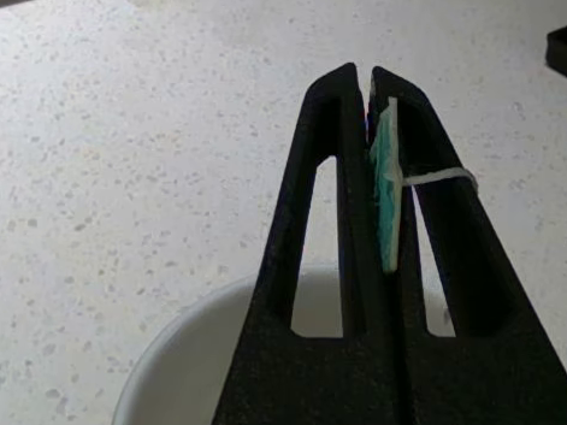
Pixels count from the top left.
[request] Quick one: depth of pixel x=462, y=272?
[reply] roughly 4 in
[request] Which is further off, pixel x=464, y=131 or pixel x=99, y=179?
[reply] pixel x=464, y=131
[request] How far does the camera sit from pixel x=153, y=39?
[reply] roughly 17 in
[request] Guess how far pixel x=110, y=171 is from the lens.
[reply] roughly 14 in
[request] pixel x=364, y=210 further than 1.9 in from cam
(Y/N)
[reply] Y
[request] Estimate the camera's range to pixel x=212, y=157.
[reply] roughly 14 in
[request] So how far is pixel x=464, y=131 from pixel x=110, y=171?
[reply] roughly 7 in
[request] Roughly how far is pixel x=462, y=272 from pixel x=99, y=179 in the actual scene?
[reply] roughly 10 in
